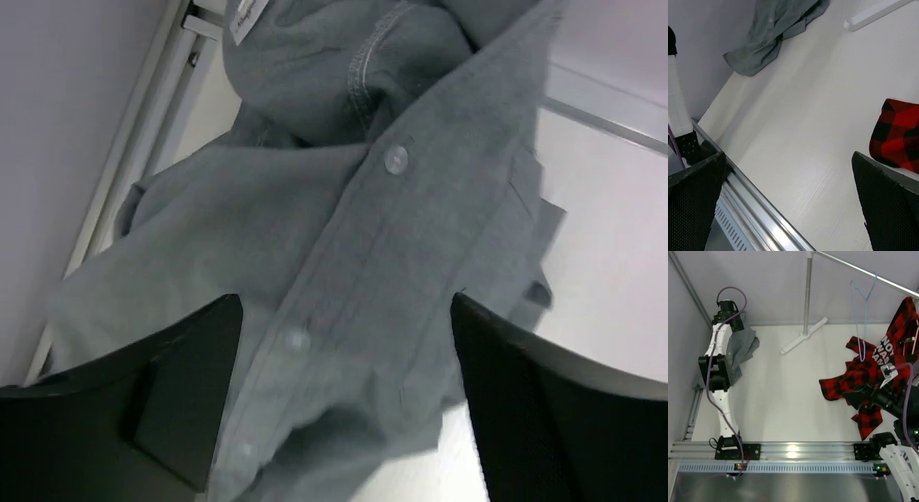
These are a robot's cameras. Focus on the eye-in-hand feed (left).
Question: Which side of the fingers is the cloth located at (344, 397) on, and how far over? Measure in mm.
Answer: 2 mm to the right

